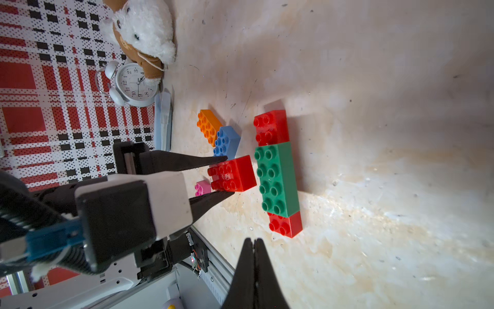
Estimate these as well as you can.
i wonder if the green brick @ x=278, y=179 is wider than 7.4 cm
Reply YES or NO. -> NO.
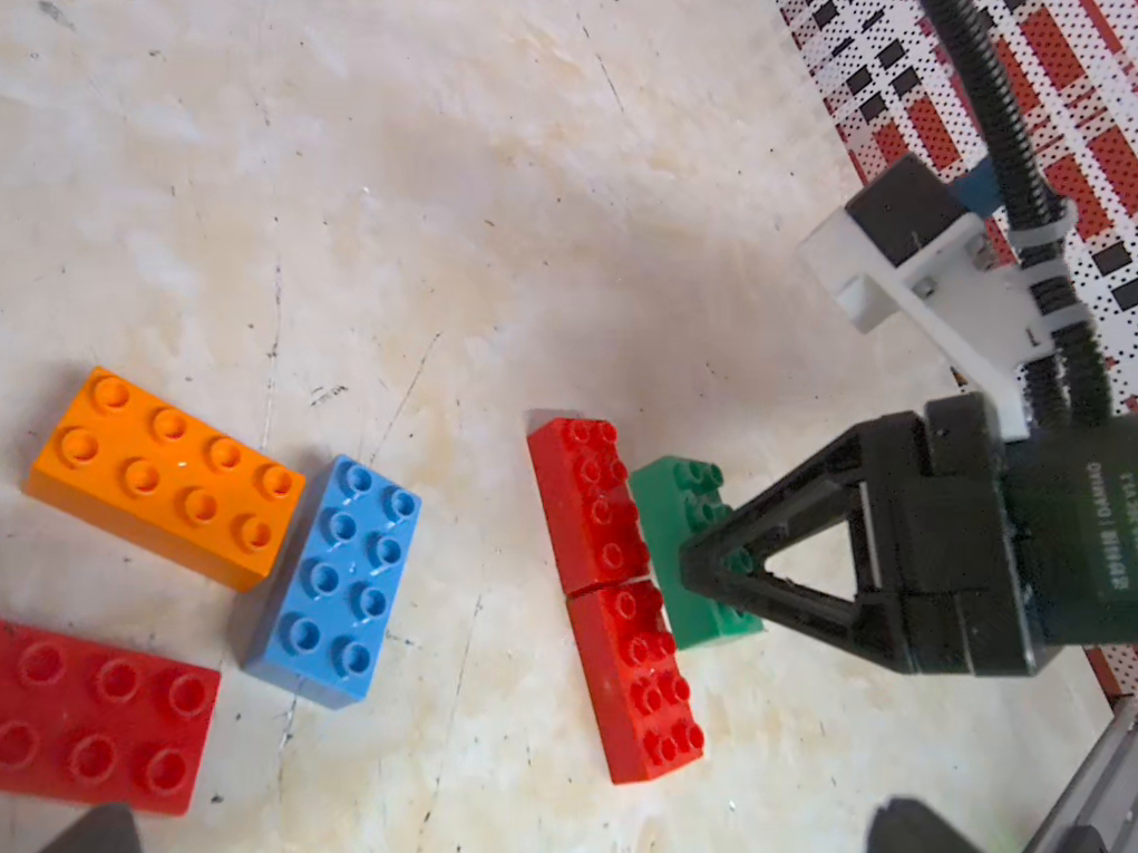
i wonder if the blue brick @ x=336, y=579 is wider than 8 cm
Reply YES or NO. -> NO.
